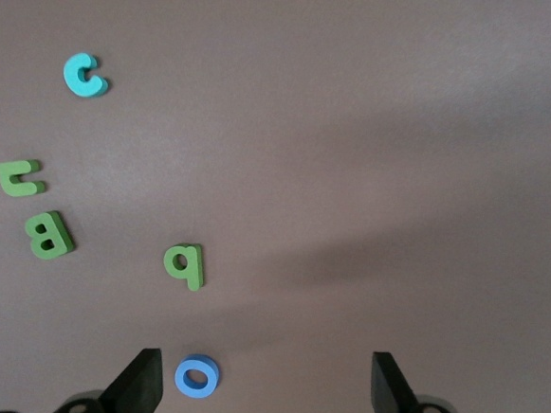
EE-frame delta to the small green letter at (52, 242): Left by 16.0cm; up by 4.6cm; forward by 10.1cm
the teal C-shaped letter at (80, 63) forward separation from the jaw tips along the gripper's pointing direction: 7.8cm
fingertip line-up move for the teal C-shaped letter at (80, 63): Left by 12.1cm; up by 16.1cm
